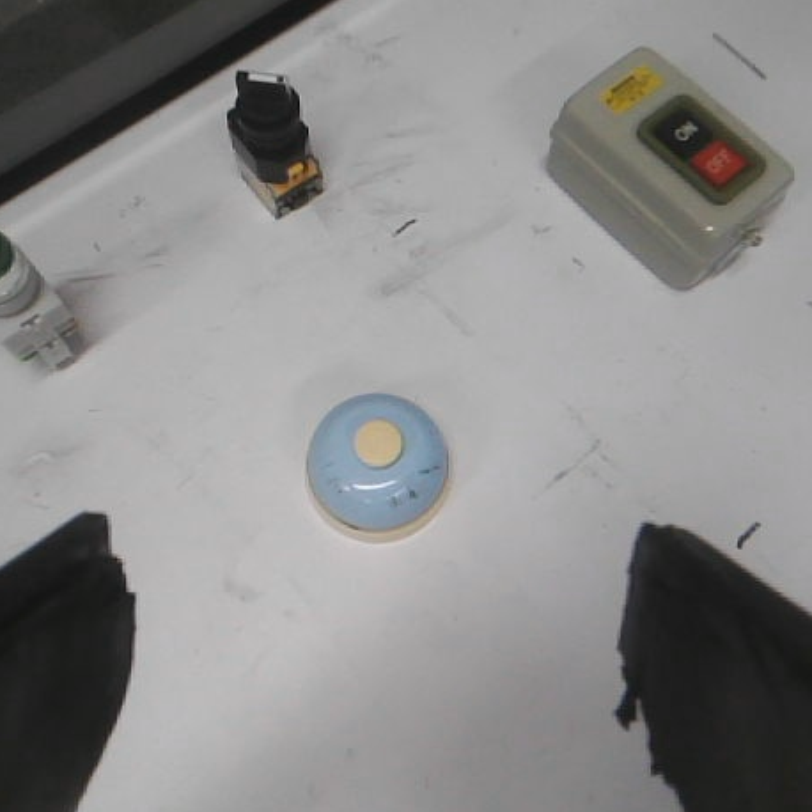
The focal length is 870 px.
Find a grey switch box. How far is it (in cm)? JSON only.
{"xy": [679, 181], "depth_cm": 37.7}
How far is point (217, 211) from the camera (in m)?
0.430
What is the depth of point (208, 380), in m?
0.397
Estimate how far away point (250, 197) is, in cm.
43.3
